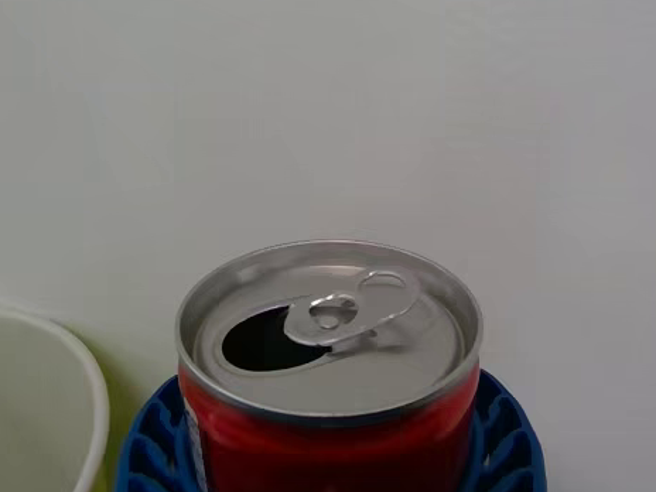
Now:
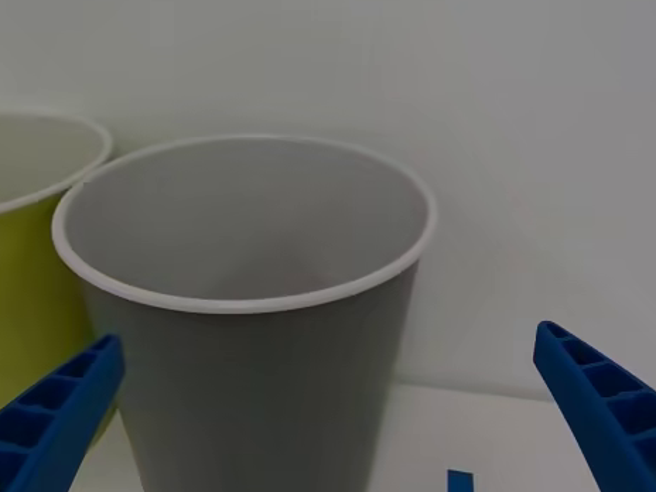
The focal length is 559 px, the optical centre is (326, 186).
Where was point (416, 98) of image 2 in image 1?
[633, 409]
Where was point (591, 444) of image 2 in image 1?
on the gripper
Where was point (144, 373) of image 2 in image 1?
out of view
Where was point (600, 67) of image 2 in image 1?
out of view
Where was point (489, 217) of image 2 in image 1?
out of view
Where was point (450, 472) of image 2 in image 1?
out of view
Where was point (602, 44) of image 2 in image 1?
out of view
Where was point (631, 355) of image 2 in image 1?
out of view
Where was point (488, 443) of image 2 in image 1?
out of view
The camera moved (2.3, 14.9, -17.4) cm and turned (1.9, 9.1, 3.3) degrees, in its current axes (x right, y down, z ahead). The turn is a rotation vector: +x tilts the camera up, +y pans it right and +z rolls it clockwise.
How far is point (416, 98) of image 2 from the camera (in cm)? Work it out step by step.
Match in image 1: (633, 409)
Lens distortion: small
Without the rotation = (633, 409) rotated by (-1.9, -9.1, -3.3) degrees = (541, 399)
Disparity in y = 399 − 98 = 301 px
Pixels from centre = 399 − 186 = 213 px
Depth = (focal length × move down − pixels from centre × move ahead) / disparity = (559 × 14.9 − 213 × (-17.4)) / 301 = (8329.1 − (-3706.2)) / 301 = 12035.3 / 301 = 40.0 cm
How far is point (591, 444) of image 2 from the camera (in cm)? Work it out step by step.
Match in image 1: it moves with the camera, so can't triangulate
Estimated depth ≈ 11.1 cm
